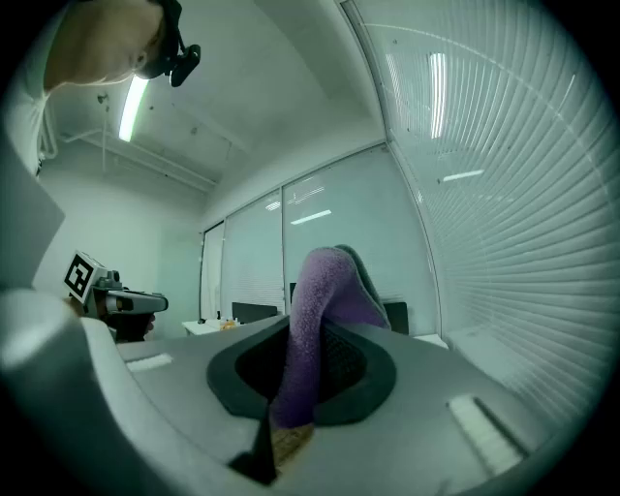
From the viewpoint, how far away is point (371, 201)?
1.195 m

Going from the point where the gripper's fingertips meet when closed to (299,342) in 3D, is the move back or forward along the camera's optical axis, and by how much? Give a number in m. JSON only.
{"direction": "back", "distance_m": 0.019}

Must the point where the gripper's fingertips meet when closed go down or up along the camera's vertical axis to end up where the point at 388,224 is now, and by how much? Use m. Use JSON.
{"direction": "up", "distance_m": 0.217}

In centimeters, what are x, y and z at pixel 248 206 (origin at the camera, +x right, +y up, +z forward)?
(-89.9, 57.7, 211.9)

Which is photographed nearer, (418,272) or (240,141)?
(418,272)

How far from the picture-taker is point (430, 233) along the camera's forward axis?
2.907 feet

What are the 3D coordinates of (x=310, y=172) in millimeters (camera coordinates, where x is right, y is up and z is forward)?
(35, 837, 1614)

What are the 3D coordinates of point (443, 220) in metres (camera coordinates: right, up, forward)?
(0.775, 0.138, 0.658)

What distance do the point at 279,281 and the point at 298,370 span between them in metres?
1.494

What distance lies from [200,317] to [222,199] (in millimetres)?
2473

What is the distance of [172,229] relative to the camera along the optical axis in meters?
2.407

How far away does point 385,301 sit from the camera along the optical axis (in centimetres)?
99.3

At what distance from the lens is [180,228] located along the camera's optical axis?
100.01 inches

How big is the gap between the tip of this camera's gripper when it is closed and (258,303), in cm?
174.1

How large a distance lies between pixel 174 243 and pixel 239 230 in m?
1.714

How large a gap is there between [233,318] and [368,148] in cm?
263.1

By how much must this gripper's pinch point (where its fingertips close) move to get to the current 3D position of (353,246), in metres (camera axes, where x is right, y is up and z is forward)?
(0.392, 0.037, 1.100)

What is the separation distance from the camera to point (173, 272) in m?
2.292

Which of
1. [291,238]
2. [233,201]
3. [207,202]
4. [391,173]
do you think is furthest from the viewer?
[207,202]

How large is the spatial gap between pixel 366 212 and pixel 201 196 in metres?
3.692

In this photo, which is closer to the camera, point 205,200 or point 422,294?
point 422,294

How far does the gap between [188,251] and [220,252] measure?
1034 mm

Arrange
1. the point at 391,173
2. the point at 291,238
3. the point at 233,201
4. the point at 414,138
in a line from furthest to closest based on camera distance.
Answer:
the point at 233,201, the point at 291,238, the point at 391,173, the point at 414,138

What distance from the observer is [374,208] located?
1.171m

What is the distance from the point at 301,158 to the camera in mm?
1726

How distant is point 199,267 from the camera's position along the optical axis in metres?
2.702

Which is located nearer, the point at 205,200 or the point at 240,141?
the point at 240,141
